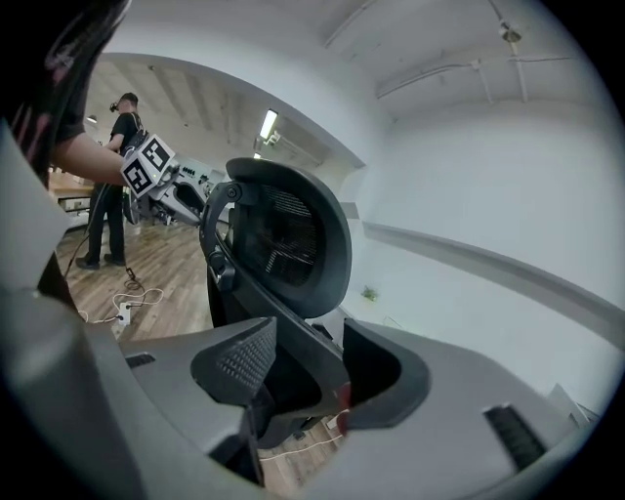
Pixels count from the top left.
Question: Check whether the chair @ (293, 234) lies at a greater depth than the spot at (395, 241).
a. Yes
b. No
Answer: b.

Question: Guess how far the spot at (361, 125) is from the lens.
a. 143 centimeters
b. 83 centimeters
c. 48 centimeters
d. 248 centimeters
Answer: a.

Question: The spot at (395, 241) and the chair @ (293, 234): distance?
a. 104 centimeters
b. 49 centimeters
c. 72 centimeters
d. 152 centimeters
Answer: d.

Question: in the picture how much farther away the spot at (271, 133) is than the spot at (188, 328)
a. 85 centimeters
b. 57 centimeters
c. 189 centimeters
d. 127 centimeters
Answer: c.

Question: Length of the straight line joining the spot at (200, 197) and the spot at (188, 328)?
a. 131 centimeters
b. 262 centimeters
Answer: a.

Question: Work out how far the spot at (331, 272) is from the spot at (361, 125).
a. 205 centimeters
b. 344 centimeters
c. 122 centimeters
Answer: a.

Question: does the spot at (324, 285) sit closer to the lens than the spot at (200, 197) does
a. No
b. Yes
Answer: b.

